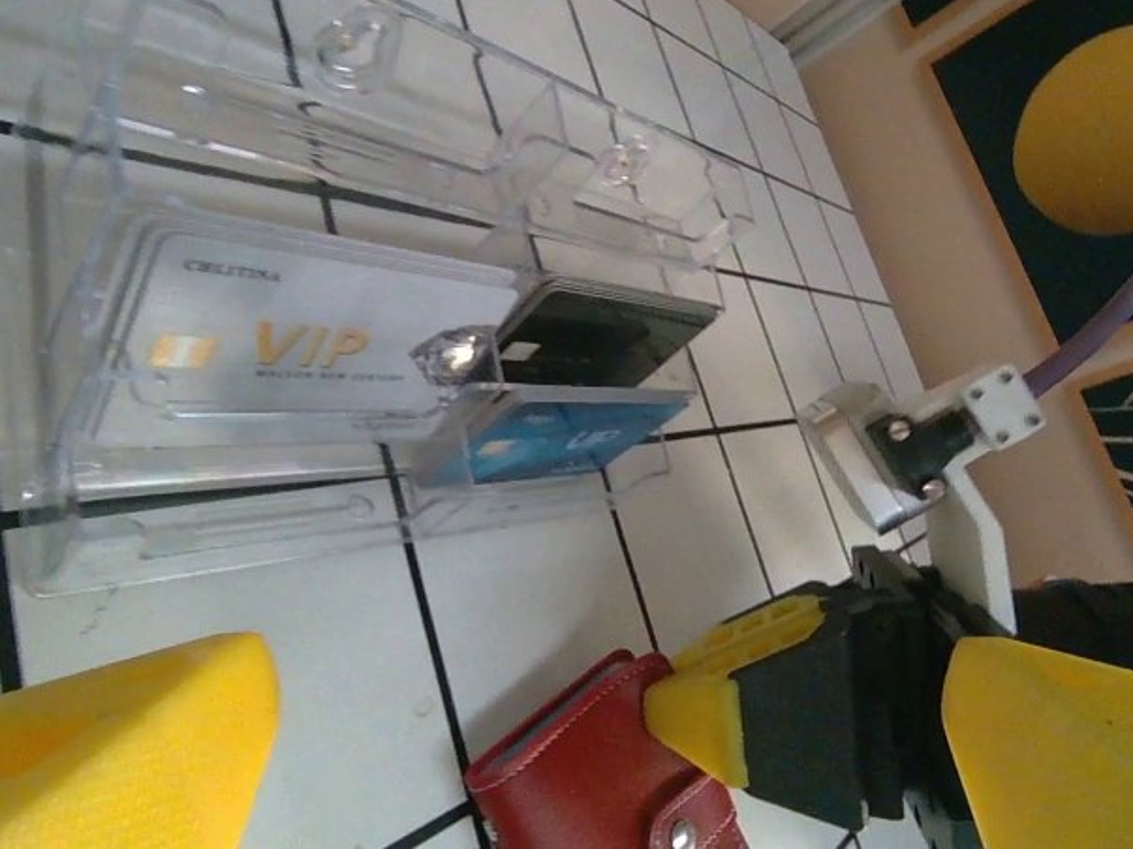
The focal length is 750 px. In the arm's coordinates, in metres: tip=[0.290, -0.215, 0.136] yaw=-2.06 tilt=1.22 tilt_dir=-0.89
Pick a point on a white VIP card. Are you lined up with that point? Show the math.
White VIP card: at (260, 331)
Going straight down, the gripper lands at: (199, 764)
Offset right in the image ≈ -0.033 m, after correcting for the viewing angle (in raw pixels, the point is right of the landing spot)
Offset up in the image ≈ 0.073 m
Image right, in the arm's axes = (cos(yaw), sin(yaw)) = (cos(-2.06), sin(-2.06)) = (-0.470, -0.883)
Image up, in the arm's axes = (-sin(yaw), cos(yaw)) = (0.883, -0.470)
Move = offset right × image right + offset up × image up = -0.033 × (-0.470, -0.883) + 0.073 × (0.883, -0.470) = (0.080, -0.005) m
New position = tip + move = (0.290, -0.215) + (0.080, -0.005) = (0.370, -0.220) m
Length of the move = √(0.080² + (-0.005)²) = 0.080 m
Lined up (within 0.02 m)? 0.080 ≥ 0.02, so no
